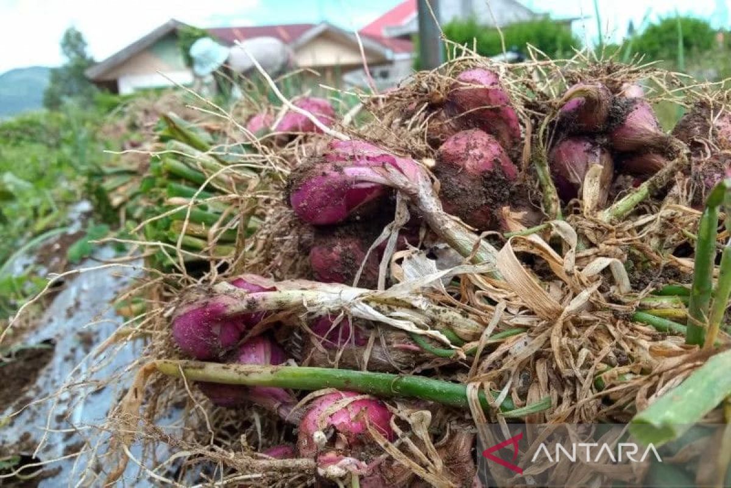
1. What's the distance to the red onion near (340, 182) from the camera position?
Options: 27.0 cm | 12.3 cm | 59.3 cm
27.0 cm
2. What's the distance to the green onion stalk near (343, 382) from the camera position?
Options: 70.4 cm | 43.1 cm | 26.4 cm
26.4 cm
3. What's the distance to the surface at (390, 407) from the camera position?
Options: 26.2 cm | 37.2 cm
26.2 cm
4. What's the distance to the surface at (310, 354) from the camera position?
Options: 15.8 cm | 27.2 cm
27.2 cm
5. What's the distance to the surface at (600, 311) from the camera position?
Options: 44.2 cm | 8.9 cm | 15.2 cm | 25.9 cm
25.9 cm
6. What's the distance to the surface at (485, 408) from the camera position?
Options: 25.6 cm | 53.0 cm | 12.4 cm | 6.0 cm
25.6 cm
